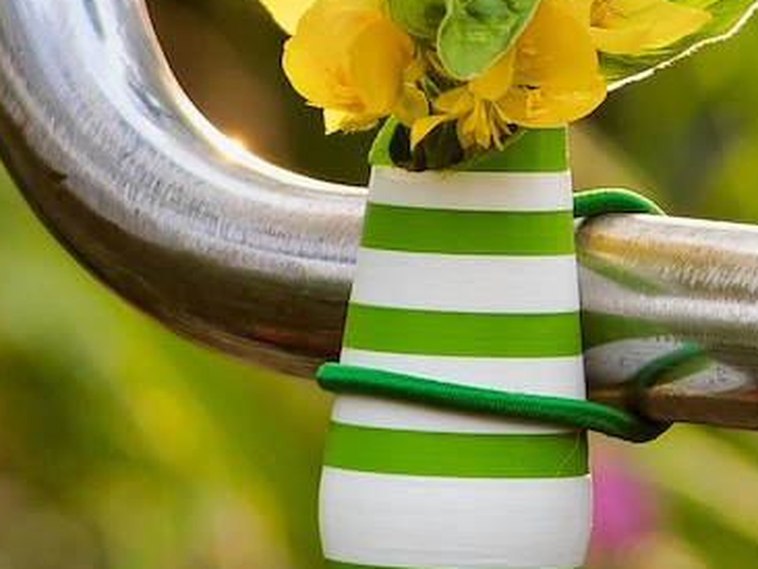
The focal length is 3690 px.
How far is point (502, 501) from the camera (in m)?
0.39
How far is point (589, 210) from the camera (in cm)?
41.0
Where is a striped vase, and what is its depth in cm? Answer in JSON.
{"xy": [456, 474], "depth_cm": 39.4}
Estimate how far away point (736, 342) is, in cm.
38.1
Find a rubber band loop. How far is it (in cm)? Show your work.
Position in the image: (525, 400)
Edge pixels: (326, 387), (698, 346)
Apparent size = √((698 − 326)² + (387 − 346)²) = 374 px
Actual size ≈ 4.0 cm
Depth = focal length × actual size ÷ apparent size = 3690 × 4.0 ÷ 374 = 39.5 cm
